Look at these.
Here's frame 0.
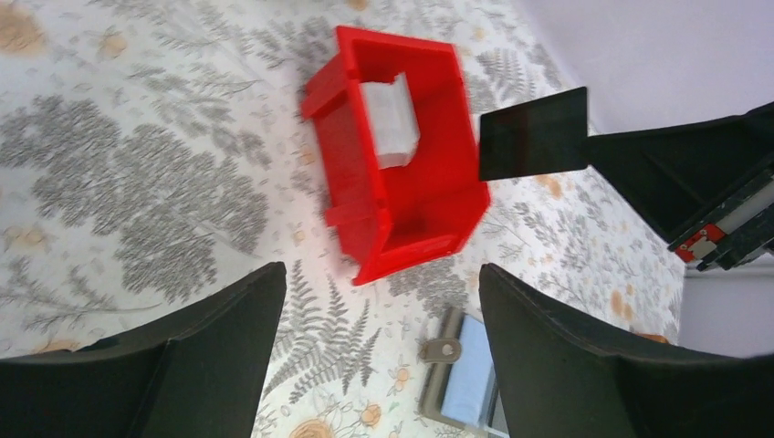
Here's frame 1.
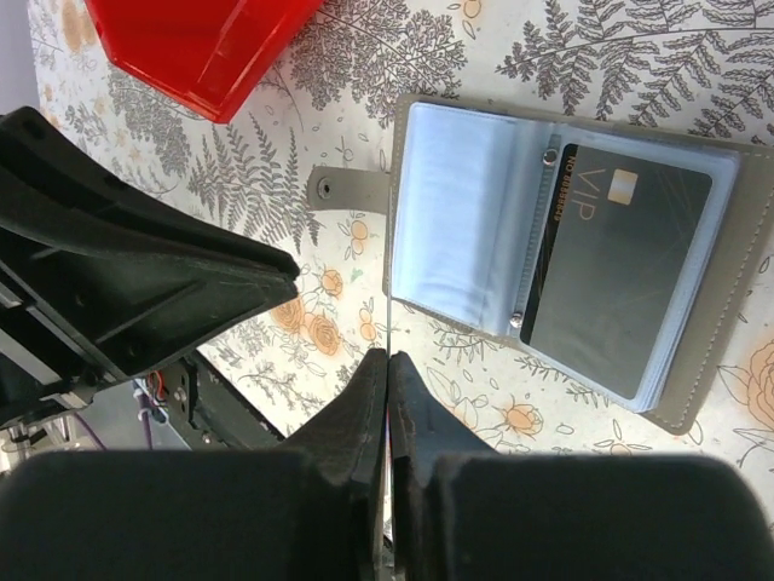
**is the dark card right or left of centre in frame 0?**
right

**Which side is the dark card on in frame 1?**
right

